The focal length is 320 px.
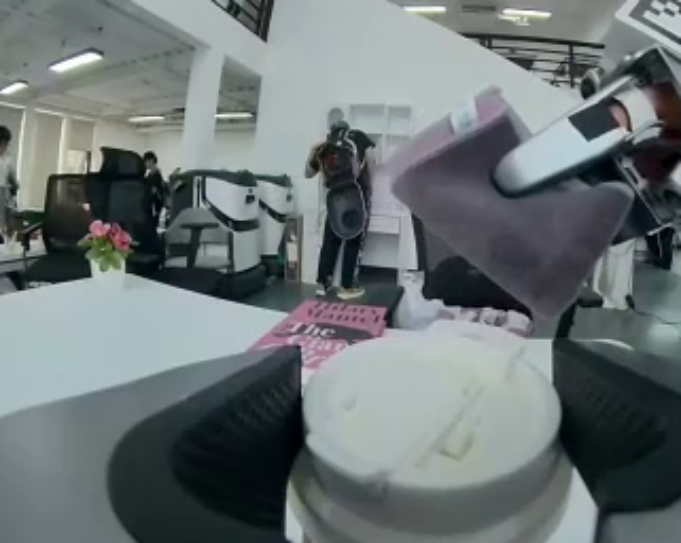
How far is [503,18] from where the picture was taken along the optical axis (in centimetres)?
551.3

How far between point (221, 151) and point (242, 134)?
0.580 meters

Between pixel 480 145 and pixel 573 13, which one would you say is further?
pixel 573 13

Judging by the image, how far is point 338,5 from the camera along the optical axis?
3.116m

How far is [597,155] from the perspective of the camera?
125mm

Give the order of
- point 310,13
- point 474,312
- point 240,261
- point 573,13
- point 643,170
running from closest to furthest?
point 643,170
point 474,312
point 240,261
point 310,13
point 573,13

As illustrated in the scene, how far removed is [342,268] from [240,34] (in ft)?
9.604

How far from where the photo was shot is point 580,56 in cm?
350.4

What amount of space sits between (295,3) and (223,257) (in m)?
3.352

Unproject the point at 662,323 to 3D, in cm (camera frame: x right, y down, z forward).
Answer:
(271.1, 64.5, 194.1)

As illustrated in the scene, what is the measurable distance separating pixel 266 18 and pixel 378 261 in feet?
11.564

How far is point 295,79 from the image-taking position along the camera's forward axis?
11.305 ft

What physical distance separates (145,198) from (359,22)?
3045 millimetres

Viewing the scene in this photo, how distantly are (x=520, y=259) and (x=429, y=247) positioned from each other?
1049mm

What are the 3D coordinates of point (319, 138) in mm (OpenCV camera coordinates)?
(-287, -1464, 3445)

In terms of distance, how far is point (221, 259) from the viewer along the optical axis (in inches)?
98.26

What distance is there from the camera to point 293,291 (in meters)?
3.100

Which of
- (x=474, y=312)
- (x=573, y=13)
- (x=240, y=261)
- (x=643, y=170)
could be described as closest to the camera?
(x=643, y=170)

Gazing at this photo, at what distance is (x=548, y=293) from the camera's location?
0.509 feet

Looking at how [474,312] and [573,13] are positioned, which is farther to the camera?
[573,13]

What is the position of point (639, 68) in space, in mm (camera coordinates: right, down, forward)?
(168, -112, 105)

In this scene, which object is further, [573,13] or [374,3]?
[573,13]

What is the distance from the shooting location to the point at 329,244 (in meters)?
2.899
